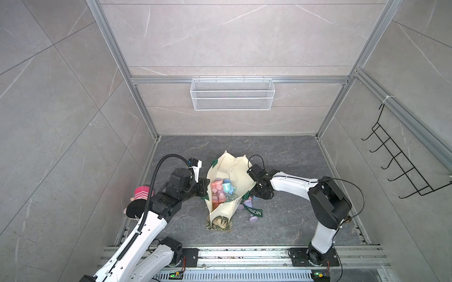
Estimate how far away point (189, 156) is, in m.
1.118
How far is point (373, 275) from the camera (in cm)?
71.8
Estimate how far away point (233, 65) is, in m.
0.890
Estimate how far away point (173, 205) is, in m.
0.514
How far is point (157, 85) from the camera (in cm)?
97.7
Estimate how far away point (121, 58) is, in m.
0.843
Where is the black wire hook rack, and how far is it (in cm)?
(423, 187), 59.4 cm
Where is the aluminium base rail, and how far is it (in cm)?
(217, 264), 74.3 cm
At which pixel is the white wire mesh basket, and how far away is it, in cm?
(249, 97), 95.6 cm
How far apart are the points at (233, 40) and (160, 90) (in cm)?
49.7
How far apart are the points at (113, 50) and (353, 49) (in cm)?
115.0
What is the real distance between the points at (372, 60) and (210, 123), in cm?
93.4
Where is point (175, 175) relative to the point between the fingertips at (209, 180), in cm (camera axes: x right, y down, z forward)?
-8.1, -5.5, -21.6
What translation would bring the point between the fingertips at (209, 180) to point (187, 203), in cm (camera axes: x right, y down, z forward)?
-13.5, 15.2, 16.5
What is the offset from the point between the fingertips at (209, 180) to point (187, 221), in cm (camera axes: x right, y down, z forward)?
-12.0, 22.1, 10.3
